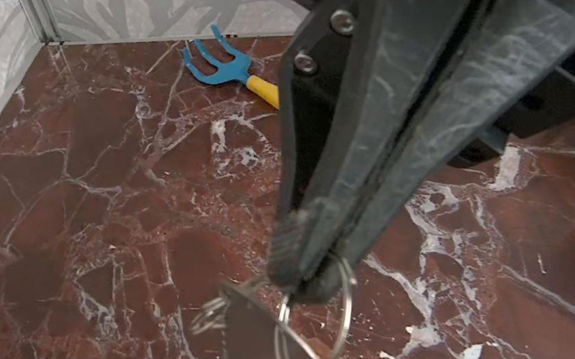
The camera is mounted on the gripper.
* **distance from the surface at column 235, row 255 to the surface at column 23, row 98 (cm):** 40.2
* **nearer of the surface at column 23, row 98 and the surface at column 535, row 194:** surface at column 535, row 194
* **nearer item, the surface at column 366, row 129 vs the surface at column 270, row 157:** surface at column 366, row 129
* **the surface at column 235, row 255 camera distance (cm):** 45.5
